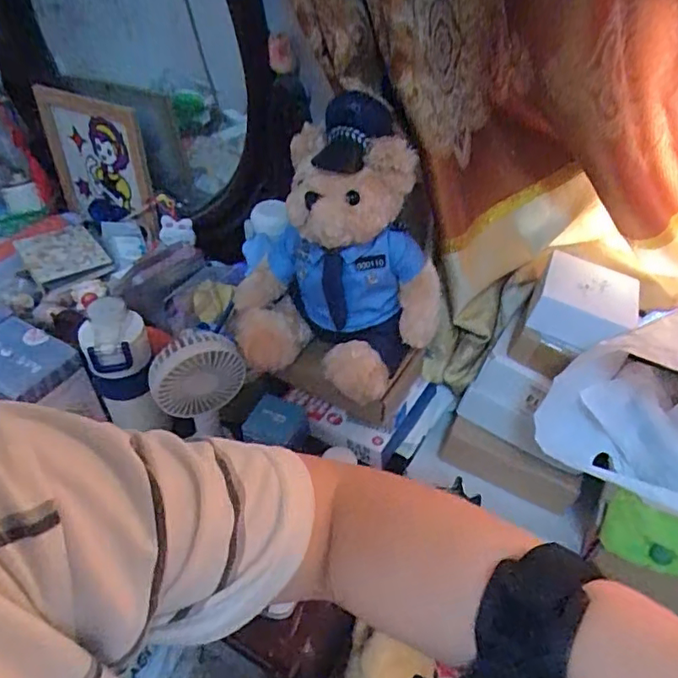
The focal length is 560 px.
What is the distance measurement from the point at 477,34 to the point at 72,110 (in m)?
0.633

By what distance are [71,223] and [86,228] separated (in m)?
0.061

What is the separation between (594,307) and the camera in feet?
1.903

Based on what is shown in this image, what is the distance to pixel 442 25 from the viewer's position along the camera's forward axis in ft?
1.791

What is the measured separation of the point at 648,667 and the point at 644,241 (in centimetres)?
48.4

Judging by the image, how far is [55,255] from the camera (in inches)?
33.68

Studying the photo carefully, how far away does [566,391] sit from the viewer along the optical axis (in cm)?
56.5

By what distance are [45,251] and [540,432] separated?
748mm

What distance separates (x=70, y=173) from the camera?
98.8 cm

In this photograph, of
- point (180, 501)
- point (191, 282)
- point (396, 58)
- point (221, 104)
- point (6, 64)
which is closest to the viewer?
point (180, 501)

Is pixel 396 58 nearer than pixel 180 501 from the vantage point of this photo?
No

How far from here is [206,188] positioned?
3.241 ft

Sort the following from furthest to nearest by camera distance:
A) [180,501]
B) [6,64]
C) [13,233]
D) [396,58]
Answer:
[13,233]
[6,64]
[396,58]
[180,501]

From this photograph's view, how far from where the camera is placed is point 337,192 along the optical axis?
1.608 feet

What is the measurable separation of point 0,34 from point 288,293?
2.091 ft

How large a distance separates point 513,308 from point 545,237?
0.091 metres

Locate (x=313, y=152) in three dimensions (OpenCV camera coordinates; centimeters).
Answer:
(-2.4, -17.6, 52.8)

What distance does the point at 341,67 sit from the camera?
21.05 inches

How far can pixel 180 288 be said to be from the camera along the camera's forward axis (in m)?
0.756

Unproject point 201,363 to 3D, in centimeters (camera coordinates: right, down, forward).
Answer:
(-14.0, 2.5, 57.5)

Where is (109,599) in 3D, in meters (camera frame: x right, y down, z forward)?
(-0.077, 0.087, 0.188)

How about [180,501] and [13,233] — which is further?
[13,233]

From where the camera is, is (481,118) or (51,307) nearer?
(481,118)
